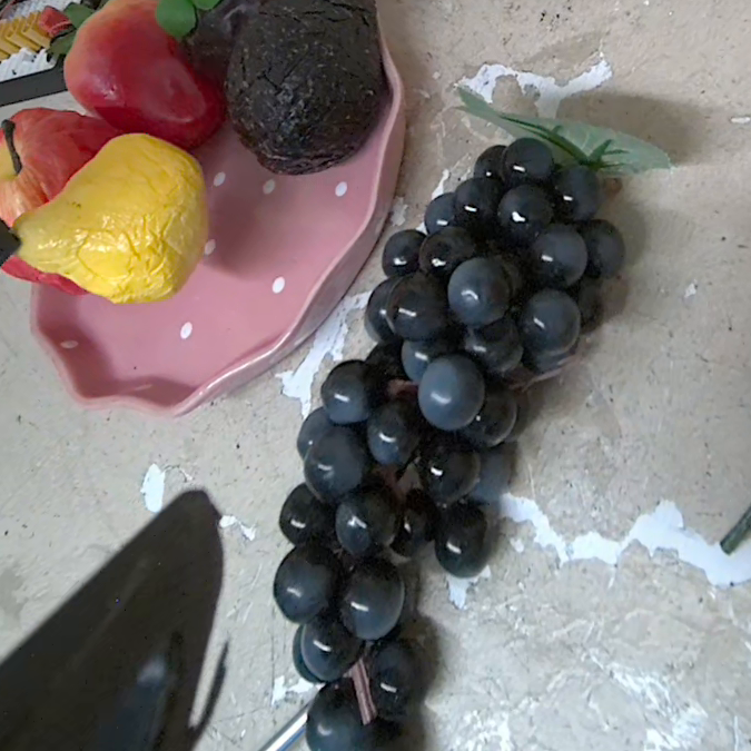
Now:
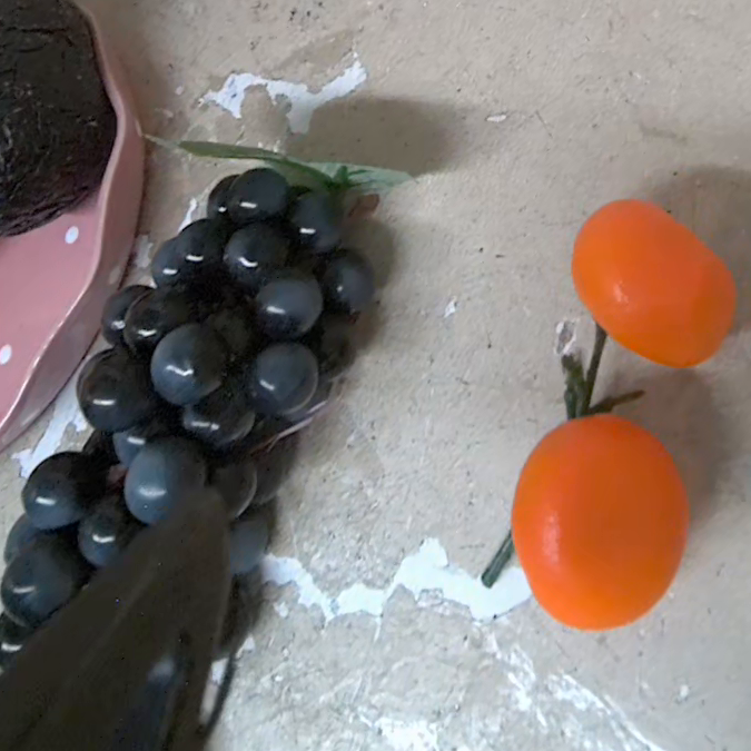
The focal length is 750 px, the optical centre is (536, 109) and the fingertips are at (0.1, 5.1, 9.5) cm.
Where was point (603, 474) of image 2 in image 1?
out of view
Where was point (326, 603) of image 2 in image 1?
[561, 546]
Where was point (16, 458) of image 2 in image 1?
[278, 377]
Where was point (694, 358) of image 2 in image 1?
out of view
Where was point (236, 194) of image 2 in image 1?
[507, 158]
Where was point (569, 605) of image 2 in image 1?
out of view
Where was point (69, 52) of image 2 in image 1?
[363, 29]
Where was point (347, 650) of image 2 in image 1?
[581, 592]
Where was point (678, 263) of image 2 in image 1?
out of view
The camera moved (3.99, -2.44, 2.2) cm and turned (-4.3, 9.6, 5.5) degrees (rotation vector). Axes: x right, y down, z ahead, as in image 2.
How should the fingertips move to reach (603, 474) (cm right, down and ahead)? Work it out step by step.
Same point in image 1: out of view, so can't triangulate
Depth ≈ 17.5 cm
Right of the camera ≈ 1.6 cm
Down from the camera ≈ 8.0 cm
From the fingertips = (right, down, depth) - fingertips = (1.6, 8.0, 17.5) - (0.1, 5.1, 9.5) = (1.5, 2.9, 8.0) cm
Between the fingers? no
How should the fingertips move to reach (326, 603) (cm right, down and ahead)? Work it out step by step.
Same point in image 1: (561, 546)
Lens distortion: small
With the camera's turn undone = (561, 546) rotated by (4.3, -9.6, -5.5) degrees = (474, 477)
Parallax in x = 474 - 326 = 148 px
Pixels from centre = 474 - 536 = -62 px
Depth = (focal length · move right - pixels from centre · move ahead) / parallax = (750 · 3.99 - (-62) · 2.2) / 148 = (2992.5 - (-136.4)) / 148 = 3128.9 / 148 = 21.1 cm
Right of the camera ≈ -5.9 cm
Down from the camera ≈ 13.0 cm
From the fingertips = (right, down, depth) - fingertips = (-5.9, 13.0, 21.1) - (0.1, 5.1, 9.5) = (-6.0, 7.9, 11.6) cm
Between the fingers? no
